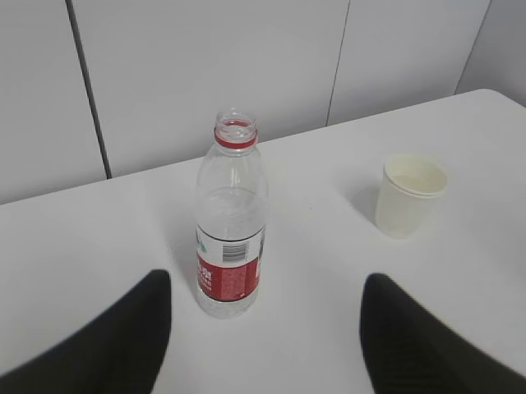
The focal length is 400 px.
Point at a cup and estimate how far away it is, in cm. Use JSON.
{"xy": [410, 196], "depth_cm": 45.6}
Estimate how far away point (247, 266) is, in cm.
35.9
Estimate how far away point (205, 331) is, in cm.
39.5
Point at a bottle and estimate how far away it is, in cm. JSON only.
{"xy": [232, 222], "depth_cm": 32.1}
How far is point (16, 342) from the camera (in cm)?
37.3
